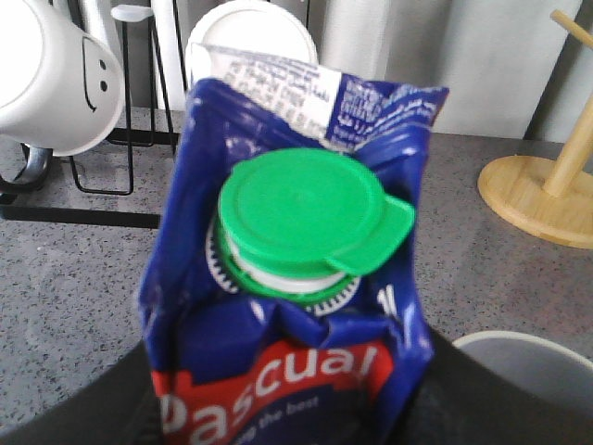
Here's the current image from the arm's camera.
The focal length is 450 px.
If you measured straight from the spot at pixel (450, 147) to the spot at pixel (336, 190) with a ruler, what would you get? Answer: 46.2 centimetres
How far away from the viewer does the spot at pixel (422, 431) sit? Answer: 7.6 centimetres
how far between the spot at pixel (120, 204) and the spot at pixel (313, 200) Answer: 33.3 centimetres
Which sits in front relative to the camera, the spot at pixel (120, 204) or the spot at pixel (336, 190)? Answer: the spot at pixel (336, 190)
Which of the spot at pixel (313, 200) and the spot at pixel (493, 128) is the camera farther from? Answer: the spot at pixel (493, 128)
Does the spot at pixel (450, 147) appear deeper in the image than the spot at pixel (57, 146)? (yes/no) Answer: yes
